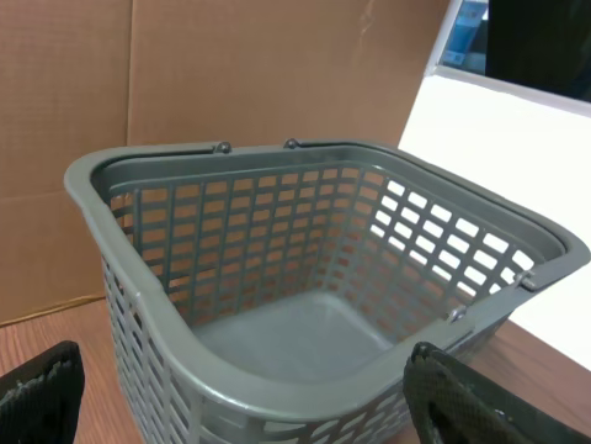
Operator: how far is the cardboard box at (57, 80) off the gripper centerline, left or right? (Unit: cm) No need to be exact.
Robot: left by 19 cm
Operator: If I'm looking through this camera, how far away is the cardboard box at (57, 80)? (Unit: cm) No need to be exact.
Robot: 41 cm
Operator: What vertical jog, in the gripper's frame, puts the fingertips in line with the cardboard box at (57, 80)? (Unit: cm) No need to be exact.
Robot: up by 2 cm
